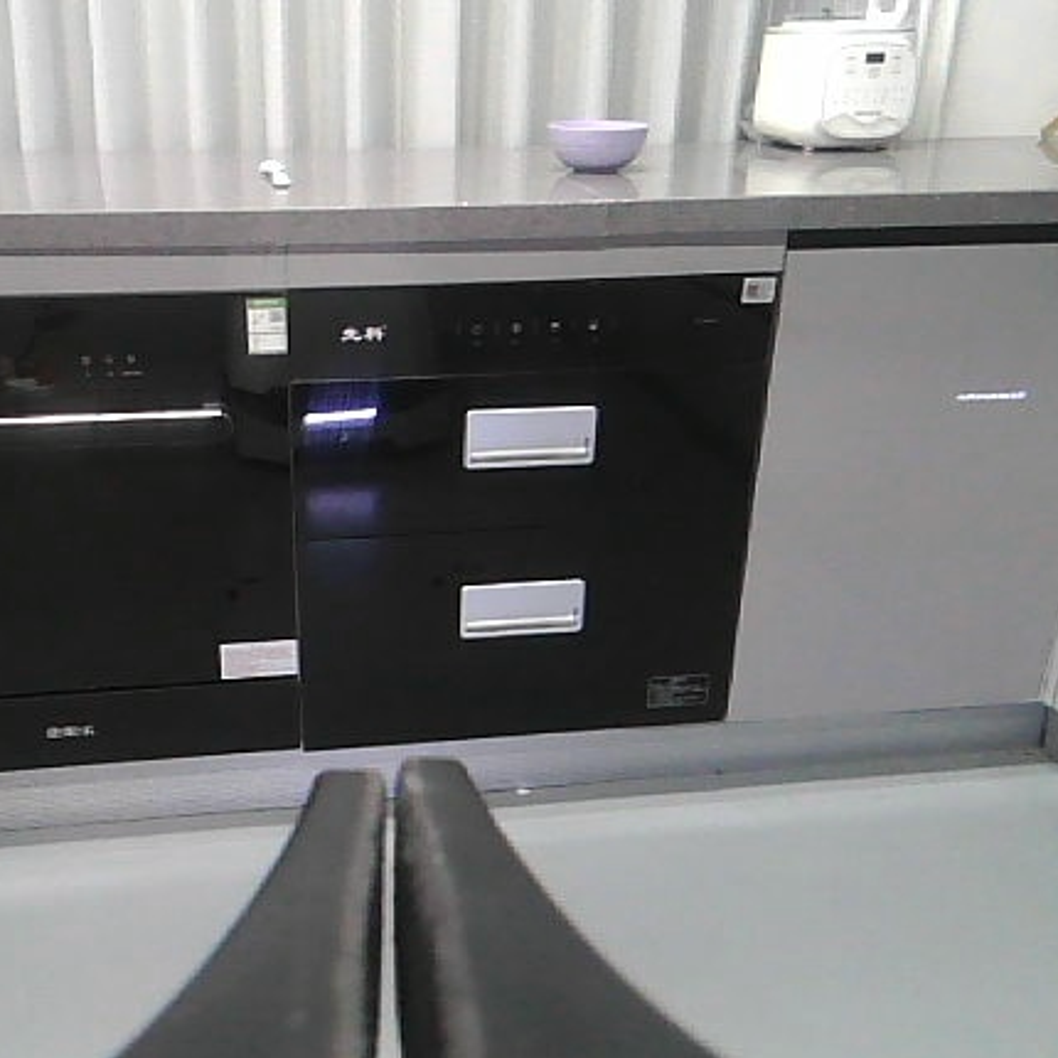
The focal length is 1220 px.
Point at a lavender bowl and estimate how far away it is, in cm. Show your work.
Position in the image: (599, 146)
Endpoints: (554, 146), (643, 146)
Size in pixels = 643 − 554 = 89 px
Physical size ≈ 11.2 cm
Distance from the camera = focal length × physical size / size in pixels = 1220 × 11.2 / 89 = 153.5 cm
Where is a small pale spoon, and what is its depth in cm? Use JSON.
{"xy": [279, 168], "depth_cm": 157.6}
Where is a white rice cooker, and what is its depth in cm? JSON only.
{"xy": [832, 82], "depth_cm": 175.1}
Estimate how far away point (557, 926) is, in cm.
8.5
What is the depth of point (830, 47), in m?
1.735
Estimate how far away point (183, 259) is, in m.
1.336
